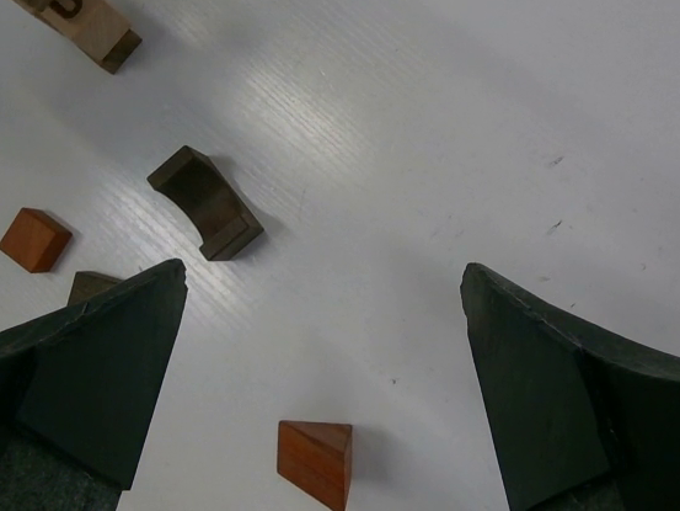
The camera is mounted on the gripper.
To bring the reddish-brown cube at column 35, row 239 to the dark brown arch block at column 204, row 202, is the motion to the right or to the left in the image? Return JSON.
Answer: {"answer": "right"}
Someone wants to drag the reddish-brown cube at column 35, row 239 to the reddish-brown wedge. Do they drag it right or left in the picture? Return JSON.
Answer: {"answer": "right"}
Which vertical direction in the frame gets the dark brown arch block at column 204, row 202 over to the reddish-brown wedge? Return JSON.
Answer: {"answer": "down"}
